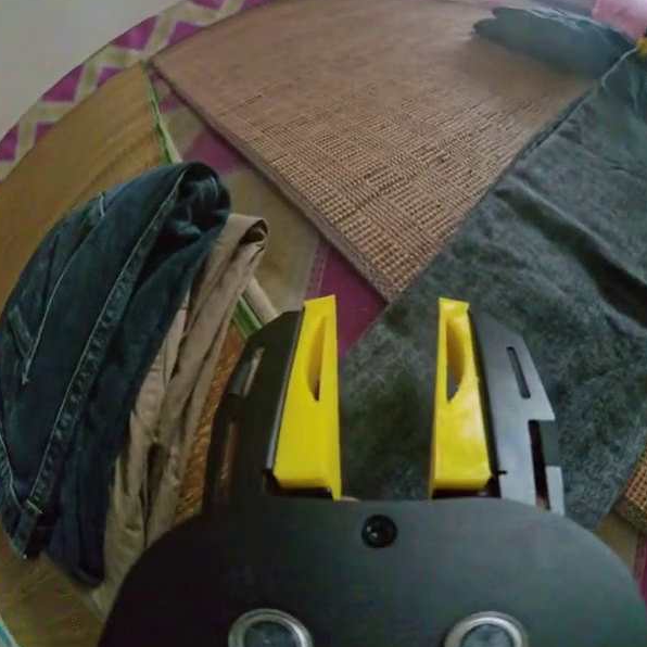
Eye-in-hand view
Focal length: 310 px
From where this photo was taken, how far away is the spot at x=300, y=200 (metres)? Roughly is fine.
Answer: 0.35
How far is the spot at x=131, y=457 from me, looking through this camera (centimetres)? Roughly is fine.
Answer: 22
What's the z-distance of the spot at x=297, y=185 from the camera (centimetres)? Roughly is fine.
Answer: 36
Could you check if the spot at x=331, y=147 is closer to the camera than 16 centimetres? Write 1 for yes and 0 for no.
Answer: 0
